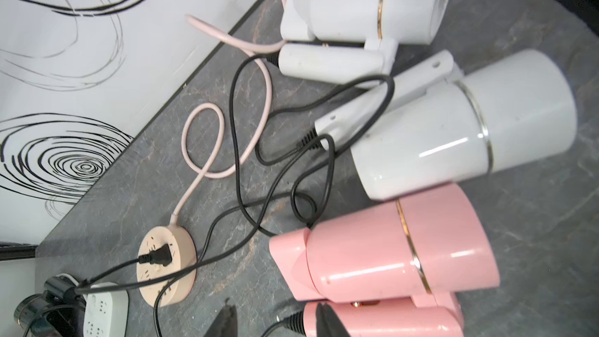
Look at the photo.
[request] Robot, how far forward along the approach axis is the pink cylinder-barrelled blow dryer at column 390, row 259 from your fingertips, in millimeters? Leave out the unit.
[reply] 58
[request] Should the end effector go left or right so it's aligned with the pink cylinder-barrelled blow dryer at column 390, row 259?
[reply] right
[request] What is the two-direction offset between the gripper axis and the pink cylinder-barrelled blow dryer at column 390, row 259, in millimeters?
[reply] right: 77, then down: 26
